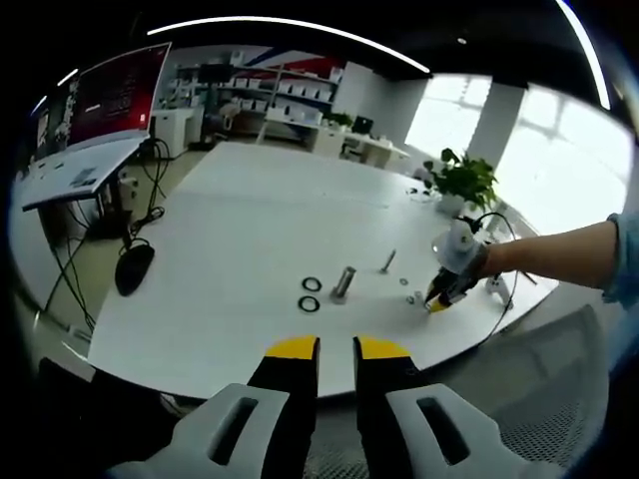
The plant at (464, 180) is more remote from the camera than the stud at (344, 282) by 0.548 m.
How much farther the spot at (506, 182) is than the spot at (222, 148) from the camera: 1.105 m.
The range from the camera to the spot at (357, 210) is 0.682 m.
